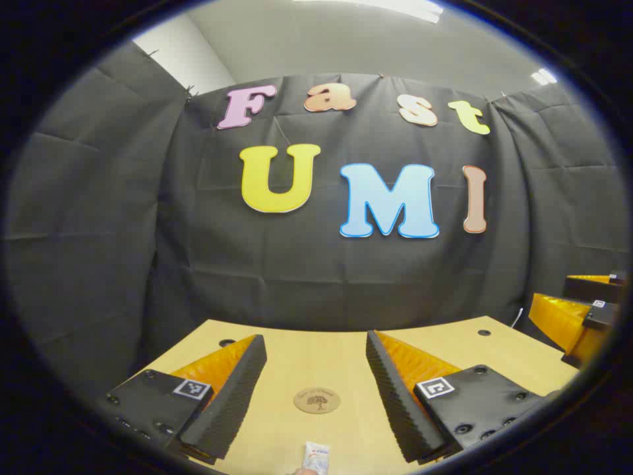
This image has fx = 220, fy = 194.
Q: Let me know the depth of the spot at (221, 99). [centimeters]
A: 93.2
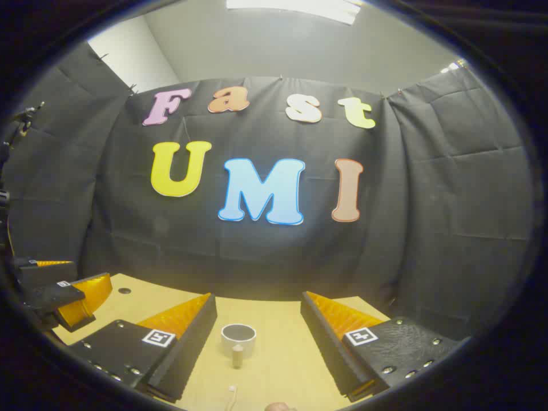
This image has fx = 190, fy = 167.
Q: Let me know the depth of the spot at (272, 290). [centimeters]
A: 69.1
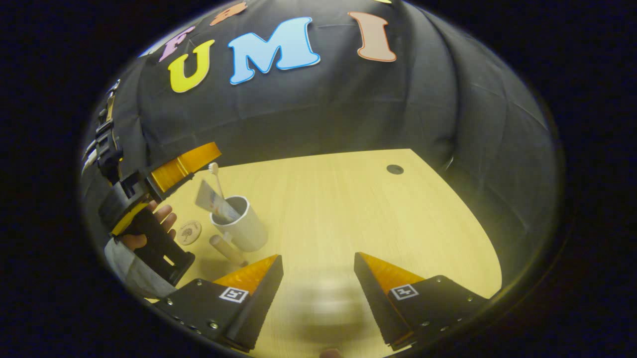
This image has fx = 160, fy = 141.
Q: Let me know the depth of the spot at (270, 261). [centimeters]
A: 13.0
